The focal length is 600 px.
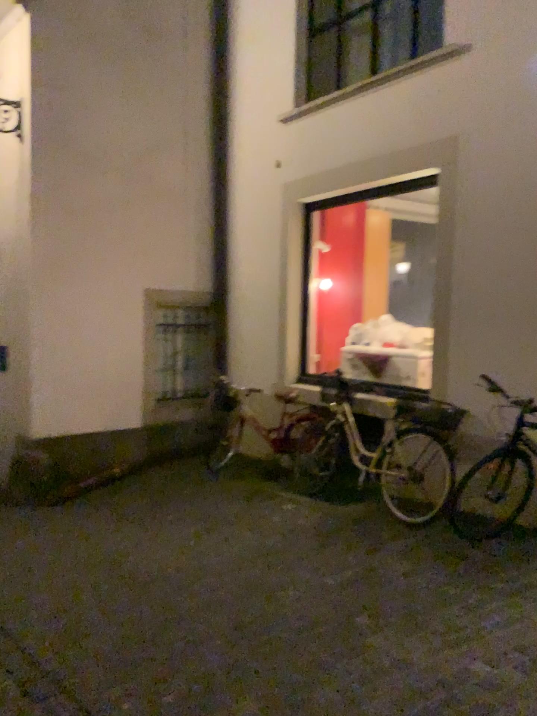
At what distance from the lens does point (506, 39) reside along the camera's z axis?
4.19 metres

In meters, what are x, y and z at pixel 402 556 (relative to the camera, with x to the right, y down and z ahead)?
(0.86, 1.32, 3.83)

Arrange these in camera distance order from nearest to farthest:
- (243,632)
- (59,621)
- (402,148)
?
(243,632) < (59,621) < (402,148)

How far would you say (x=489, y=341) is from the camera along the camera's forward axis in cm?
433

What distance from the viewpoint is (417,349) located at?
4953mm

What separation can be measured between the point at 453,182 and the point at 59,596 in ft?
12.9

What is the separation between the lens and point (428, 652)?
269cm

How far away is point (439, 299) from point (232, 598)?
272 cm

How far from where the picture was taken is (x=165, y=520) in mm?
4949

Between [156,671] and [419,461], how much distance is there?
2651mm

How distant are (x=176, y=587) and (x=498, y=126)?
3775 millimetres

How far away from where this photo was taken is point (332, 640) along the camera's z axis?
112 inches

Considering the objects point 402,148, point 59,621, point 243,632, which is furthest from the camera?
point 402,148

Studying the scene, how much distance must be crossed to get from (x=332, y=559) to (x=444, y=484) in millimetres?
1264

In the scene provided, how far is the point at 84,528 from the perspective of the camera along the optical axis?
16.1 ft

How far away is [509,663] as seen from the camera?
2568 millimetres

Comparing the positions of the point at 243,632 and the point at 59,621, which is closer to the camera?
the point at 243,632

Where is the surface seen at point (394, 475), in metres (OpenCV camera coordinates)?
(1.01, 1.00, 4.77)

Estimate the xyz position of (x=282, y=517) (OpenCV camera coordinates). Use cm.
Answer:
(12, 133, 478)

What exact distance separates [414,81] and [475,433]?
281cm

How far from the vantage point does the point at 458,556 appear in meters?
3.76

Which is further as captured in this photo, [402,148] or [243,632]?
[402,148]
